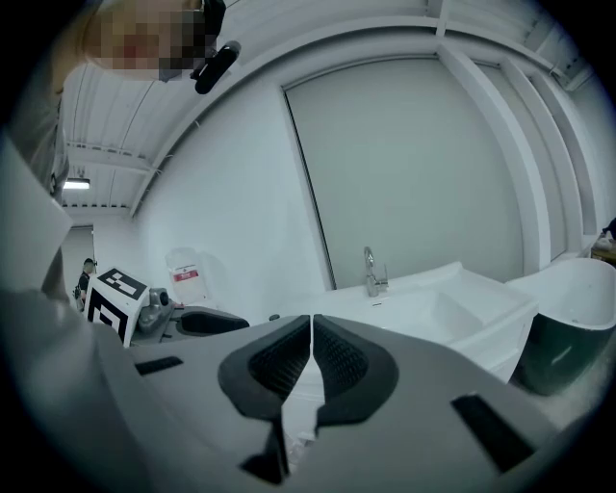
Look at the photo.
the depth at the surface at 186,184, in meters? 1.156 meters
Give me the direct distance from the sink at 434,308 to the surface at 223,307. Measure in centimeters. 145.9 centimeters
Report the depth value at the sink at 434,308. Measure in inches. 20.0 inches
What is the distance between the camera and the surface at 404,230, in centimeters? 77.3 centimeters
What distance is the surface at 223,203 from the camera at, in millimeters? 994 millimeters
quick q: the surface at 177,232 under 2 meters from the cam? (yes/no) yes
